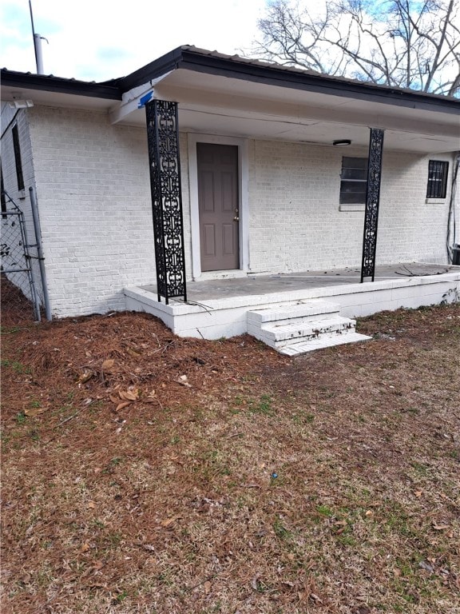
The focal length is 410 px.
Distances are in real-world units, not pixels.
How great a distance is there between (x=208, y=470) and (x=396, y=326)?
4.31 metres

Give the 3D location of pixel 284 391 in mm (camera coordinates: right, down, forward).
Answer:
(512, 789, 3834)

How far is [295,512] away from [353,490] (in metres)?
0.41

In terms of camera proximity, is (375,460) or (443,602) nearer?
(443,602)

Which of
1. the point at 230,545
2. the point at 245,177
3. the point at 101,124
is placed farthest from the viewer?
the point at 245,177

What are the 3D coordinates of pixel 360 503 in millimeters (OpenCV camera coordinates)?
(740, 1111, 2320)

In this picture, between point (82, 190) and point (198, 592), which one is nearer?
point (198, 592)

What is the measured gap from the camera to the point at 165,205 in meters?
4.82

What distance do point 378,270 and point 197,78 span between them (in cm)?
544

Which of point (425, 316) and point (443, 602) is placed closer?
point (443, 602)

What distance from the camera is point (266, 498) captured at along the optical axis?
2379mm

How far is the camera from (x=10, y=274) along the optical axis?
984 centimetres

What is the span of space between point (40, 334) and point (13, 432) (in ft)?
7.21

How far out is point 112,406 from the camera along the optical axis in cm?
345

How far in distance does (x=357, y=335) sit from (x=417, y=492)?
10.4 feet

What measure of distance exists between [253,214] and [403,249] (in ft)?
14.5

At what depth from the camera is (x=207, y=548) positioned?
2033mm

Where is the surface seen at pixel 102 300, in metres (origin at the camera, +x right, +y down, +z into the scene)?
(-1.94, -0.10, 6.23)

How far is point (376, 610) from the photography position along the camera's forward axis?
1.70 metres

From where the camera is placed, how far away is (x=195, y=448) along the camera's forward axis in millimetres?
2902

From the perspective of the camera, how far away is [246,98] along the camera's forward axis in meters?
5.26

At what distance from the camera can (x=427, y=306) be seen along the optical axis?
284 inches

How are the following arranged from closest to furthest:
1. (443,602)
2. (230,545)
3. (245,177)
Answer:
(443,602) < (230,545) < (245,177)
